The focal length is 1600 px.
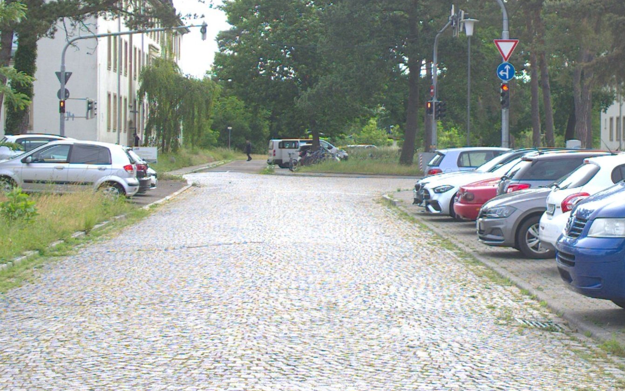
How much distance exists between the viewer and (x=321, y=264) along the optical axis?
65.6 feet

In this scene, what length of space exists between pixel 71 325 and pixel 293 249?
8943 millimetres

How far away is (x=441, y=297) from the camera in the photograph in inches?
642

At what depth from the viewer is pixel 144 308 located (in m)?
14.8

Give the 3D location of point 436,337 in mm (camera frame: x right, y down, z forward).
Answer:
(1017, 1155, 13068)

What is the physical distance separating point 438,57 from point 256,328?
65.7 m

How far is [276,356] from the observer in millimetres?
11469

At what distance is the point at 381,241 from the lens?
25.3 meters

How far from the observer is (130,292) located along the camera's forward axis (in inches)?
635

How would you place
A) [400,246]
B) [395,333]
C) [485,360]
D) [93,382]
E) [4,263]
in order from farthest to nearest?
1. [400,246]
2. [4,263]
3. [395,333]
4. [485,360]
5. [93,382]

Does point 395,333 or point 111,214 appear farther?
point 111,214

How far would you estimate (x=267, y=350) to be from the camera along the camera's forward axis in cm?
1171

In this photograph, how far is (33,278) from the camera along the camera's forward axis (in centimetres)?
1863

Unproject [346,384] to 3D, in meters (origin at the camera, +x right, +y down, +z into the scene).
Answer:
(0.22, 1.22, 10.43)

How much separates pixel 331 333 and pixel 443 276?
6.08 metres

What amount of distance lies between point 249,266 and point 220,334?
6.63 metres

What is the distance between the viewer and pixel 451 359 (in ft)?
38.4

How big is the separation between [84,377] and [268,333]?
259 centimetres

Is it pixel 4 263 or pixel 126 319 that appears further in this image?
pixel 4 263

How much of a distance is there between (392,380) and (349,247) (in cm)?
1268

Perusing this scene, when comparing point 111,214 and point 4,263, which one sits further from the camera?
point 111,214

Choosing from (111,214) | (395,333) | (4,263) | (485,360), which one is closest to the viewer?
(485,360)

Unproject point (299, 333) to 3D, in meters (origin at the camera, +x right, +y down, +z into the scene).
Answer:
(-0.10, 1.12, 13.03)
